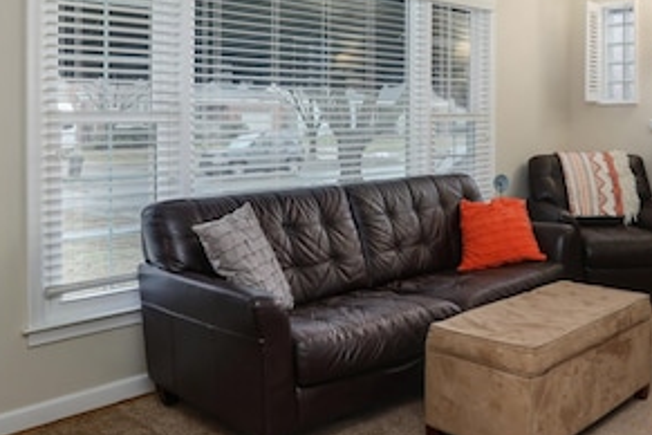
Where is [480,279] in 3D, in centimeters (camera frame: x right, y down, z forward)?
(79, 31, 377)

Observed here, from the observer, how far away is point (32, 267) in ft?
10.9

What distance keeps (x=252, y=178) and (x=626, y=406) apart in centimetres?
213

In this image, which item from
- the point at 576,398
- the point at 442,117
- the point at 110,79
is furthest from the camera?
the point at 442,117

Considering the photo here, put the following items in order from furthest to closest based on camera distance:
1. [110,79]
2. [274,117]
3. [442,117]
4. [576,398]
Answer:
[442,117], [274,117], [110,79], [576,398]

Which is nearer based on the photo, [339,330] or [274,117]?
[339,330]

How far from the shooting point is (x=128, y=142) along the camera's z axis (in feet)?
11.5

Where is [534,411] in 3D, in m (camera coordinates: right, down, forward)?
(0.74, 0.68, 2.63)

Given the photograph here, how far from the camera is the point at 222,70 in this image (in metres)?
3.80

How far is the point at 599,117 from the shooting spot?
570cm

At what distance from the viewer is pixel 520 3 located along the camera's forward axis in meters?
5.37

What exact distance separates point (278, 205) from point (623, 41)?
134 inches

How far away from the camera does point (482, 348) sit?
2.76 m

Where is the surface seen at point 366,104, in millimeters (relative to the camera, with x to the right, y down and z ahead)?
(251, -695, 4483)

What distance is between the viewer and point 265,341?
280cm

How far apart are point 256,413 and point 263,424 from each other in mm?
47

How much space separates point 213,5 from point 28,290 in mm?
1540

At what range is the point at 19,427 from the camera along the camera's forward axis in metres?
3.35

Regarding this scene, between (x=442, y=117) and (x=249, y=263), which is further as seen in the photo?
(x=442, y=117)

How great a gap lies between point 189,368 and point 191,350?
0.28ft

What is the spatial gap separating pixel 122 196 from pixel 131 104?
418mm

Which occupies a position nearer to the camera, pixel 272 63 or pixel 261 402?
pixel 261 402

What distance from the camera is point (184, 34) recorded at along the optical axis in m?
3.60
